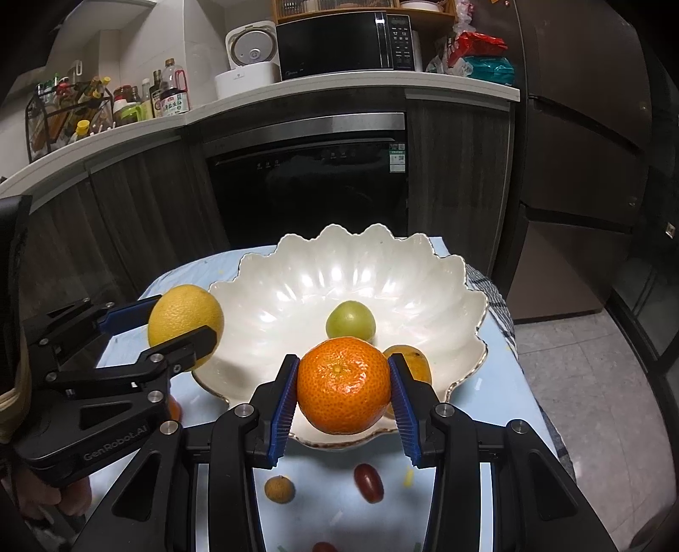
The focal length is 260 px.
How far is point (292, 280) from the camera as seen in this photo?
339 mm

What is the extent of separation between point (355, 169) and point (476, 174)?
1.181 ft

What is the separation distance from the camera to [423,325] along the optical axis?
0.274 m

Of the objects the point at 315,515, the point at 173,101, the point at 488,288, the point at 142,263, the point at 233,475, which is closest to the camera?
the point at 233,475

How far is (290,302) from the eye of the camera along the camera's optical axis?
32.9cm

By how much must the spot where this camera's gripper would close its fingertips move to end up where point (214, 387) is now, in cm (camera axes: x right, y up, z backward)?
(-10.4, -4.0, -5.1)

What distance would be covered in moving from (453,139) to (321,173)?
388 mm

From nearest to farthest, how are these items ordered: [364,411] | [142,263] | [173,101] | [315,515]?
[364,411] → [315,515] → [142,263] → [173,101]

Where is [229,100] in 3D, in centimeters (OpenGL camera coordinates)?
(-30.4, 50.9, -51.1)

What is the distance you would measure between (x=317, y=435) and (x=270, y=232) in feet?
2.413

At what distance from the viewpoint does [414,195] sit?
2.323ft

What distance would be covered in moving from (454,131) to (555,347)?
0.849m

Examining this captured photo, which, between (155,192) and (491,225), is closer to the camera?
(155,192)

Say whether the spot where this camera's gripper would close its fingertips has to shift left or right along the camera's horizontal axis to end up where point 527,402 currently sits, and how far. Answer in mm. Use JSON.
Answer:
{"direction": "right", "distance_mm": 170}

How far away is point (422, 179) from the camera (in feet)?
2.211

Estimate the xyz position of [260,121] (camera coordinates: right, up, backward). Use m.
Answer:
(-0.228, 0.466, -0.580)

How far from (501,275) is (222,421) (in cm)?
94.2

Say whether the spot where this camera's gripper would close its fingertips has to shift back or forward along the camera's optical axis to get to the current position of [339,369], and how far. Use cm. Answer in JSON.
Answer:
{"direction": "back", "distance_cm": 2.9}

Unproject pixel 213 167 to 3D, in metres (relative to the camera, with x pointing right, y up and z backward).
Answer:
(-0.396, 0.377, -0.662)

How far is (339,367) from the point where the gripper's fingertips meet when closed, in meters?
0.029

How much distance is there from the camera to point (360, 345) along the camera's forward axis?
0.363 ft

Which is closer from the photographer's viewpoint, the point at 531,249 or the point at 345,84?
the point at 345,84

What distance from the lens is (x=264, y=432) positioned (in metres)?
0.067

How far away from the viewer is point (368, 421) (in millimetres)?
97

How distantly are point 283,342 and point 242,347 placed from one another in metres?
0.046

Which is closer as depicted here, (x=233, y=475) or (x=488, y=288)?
(x=233, y=475)

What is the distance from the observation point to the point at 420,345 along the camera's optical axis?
25.7cm
